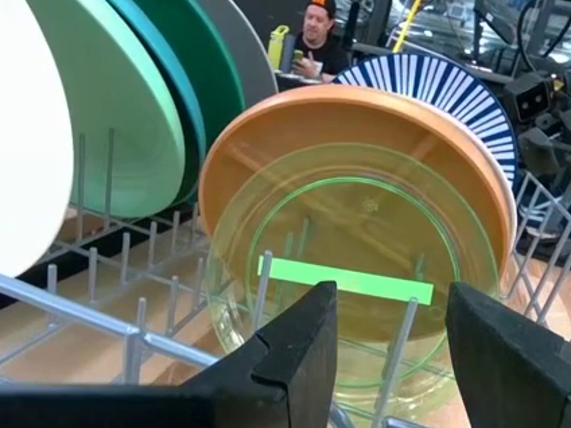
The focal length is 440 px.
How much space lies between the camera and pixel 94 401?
36 mm

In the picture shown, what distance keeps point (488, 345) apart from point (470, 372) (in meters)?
0.012

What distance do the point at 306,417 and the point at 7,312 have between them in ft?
1.125

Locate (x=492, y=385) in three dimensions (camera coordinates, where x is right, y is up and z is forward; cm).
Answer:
(3.6, -3.0, 7.2)

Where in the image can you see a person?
[311, 39]

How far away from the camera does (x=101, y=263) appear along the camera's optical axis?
0.417 meters

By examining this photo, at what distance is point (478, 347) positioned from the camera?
77mm

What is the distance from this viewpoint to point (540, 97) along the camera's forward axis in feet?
1.675

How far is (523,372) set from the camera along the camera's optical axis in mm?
61

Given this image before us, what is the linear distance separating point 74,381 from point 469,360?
0.278m

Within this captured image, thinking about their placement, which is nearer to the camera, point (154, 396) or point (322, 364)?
point (154, 396)

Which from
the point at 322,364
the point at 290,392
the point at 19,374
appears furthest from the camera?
the point at 19,374

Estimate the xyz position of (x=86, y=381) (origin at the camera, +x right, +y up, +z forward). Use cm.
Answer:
(-12.5, -10.7, 29.1)

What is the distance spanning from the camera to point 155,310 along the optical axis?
0.372 meters

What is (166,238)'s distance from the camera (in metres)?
0.468

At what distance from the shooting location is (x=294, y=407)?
0.059 meters

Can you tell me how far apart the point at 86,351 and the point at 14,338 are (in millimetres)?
50
